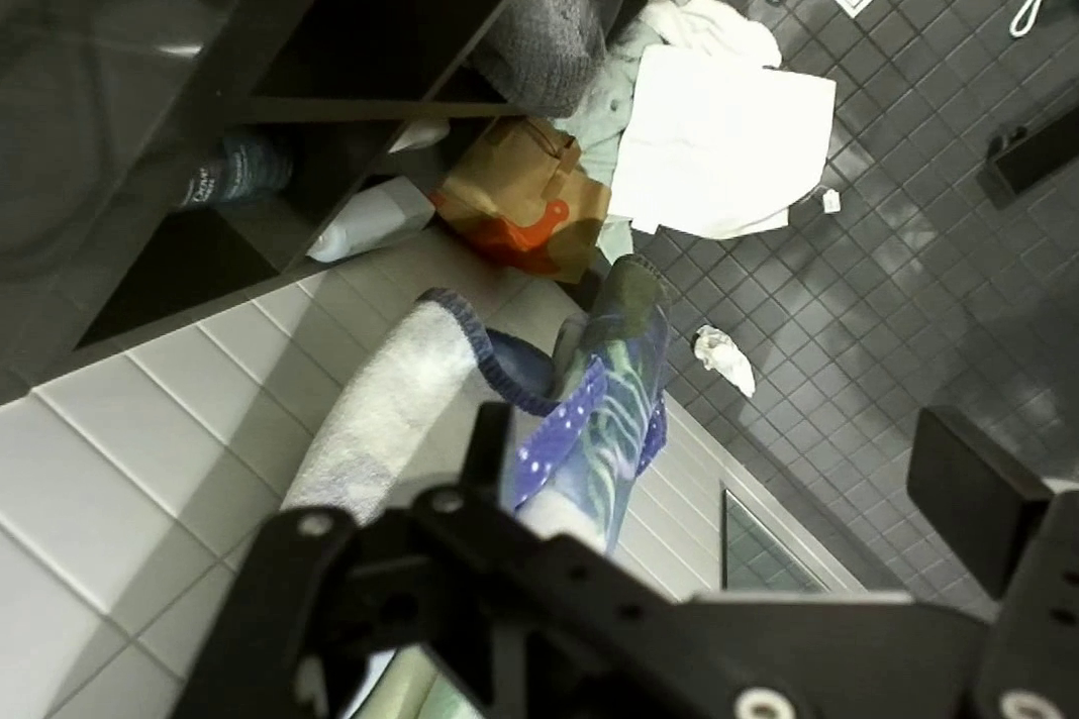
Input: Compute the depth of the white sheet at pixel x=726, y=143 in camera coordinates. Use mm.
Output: 1160 millimeters
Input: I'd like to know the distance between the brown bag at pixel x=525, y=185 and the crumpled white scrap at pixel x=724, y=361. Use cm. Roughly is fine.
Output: 51 centimeters
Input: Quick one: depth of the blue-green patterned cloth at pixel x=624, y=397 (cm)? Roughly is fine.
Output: 57 centimeters
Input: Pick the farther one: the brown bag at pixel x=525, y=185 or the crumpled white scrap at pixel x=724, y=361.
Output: The crumpled white scrap
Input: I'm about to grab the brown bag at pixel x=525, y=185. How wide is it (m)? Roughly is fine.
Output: 0.21 meters
